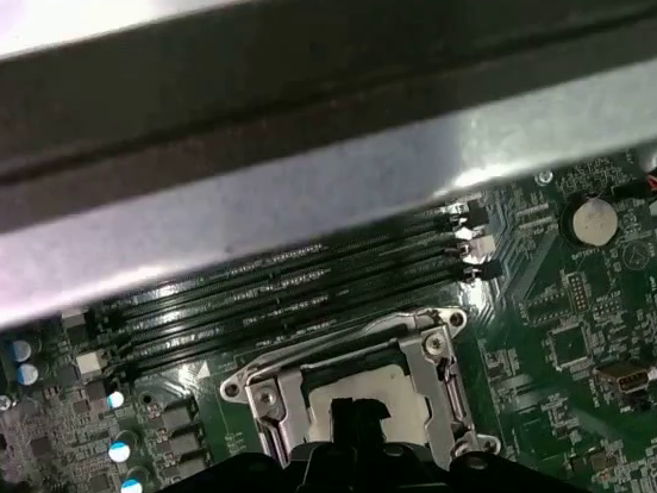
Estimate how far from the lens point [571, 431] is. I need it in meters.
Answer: Approximately 0.203 meters
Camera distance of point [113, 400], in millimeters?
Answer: Approximately 173 millimeters
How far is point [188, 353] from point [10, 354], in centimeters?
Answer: Approximately 6.3 centimeters
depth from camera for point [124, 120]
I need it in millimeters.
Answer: Approximately 34 millimeters
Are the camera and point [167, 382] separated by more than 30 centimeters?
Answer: No
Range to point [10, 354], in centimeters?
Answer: Approximately 17.0 centimeters
